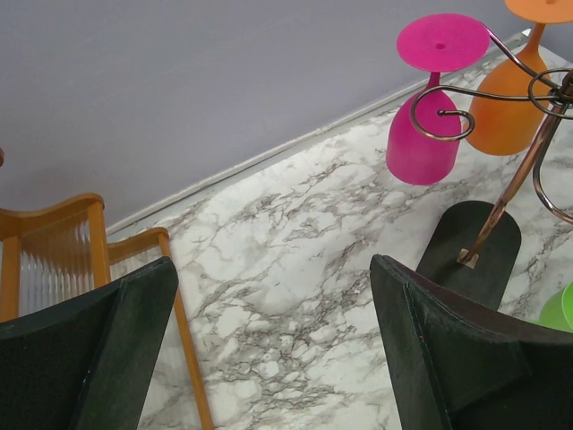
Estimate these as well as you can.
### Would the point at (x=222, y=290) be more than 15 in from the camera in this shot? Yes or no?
Yes.

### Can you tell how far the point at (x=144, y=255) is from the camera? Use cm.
The camera is 63.6 cm from the point at (x=144, y=255).

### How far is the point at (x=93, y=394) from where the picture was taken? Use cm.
Roughly 8.5 cm from the viewpoint.

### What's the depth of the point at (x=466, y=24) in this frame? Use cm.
I'd estimate 30.3 cm.

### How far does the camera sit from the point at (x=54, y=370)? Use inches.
The depth is 2.8 in.

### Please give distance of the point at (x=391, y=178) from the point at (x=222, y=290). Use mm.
360 mm or so.

